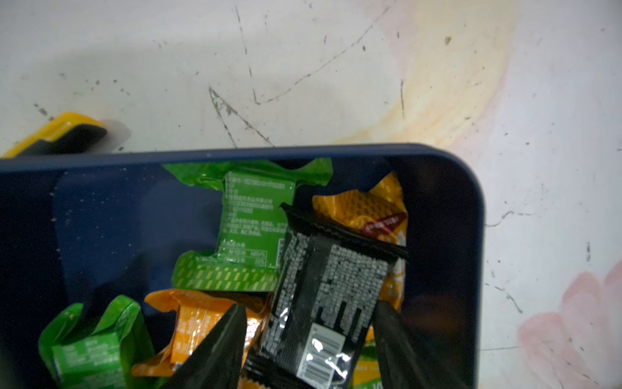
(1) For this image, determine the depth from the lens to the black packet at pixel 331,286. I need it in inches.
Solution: 3.6 in
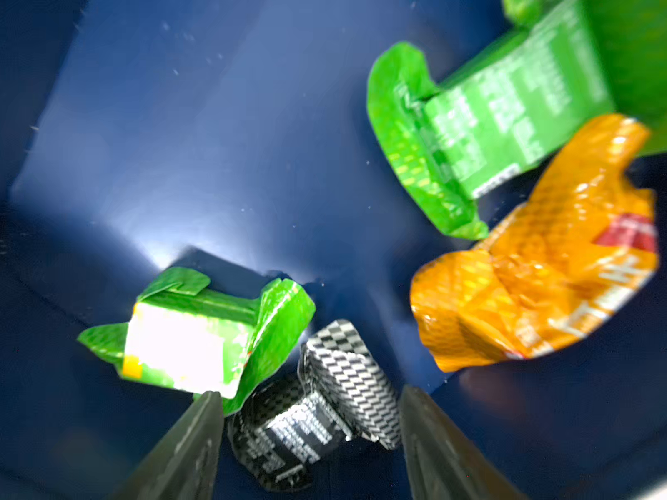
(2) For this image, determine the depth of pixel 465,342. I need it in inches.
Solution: 4.1 in
